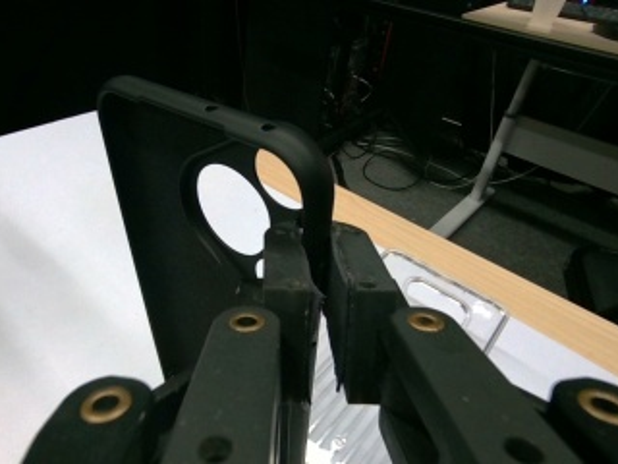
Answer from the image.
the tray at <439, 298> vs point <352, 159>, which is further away Point <352, 159>.
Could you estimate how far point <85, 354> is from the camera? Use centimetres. ~32.0 cm.
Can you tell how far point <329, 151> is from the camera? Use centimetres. ~193.5 cm.
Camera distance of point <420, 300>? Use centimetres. ~33.3 cm.
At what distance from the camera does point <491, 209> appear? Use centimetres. ~180.7 cm.
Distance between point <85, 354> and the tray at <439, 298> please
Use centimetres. ~28.0 cm.
